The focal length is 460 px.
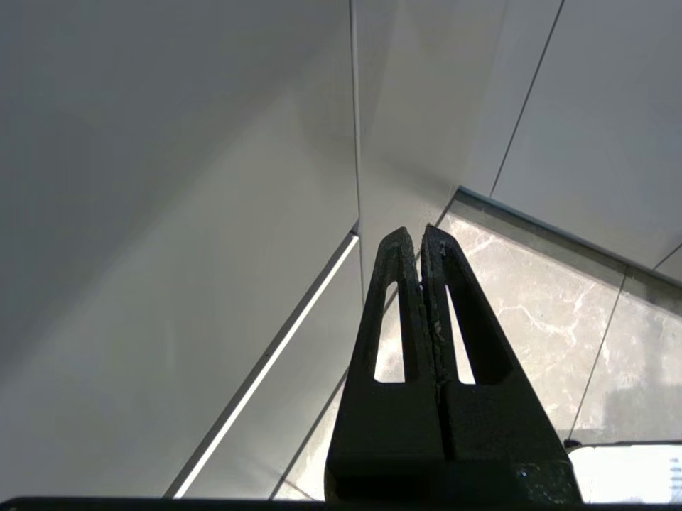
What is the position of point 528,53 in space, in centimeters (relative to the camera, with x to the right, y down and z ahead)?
(25.3, -27.3, 61.1)

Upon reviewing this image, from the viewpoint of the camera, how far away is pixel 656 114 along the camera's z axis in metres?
0.581

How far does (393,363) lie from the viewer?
2.807 ft

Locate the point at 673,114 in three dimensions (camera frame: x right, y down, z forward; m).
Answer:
(0.429, -0.182, 0.569)

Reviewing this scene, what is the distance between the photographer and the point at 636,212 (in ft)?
2.369

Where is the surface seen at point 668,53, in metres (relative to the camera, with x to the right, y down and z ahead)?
(0.382, -0.237, 0.517)

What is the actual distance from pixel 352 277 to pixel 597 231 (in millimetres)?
535

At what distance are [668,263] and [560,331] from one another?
0.727 ft

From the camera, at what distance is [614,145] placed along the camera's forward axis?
0.650 meters

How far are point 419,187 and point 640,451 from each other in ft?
1.361

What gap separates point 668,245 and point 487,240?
32.3 cm

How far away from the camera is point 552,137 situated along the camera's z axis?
69.6 centimetres

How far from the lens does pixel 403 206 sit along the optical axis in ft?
1.901

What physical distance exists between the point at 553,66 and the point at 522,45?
0.168 feet

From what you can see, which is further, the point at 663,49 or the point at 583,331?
the point at 583,331

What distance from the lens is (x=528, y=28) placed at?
0.583 meters

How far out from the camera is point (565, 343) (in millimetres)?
853

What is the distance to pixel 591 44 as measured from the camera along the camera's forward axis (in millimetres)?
557

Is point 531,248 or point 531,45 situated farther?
point 531,248

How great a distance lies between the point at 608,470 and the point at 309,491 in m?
0.461
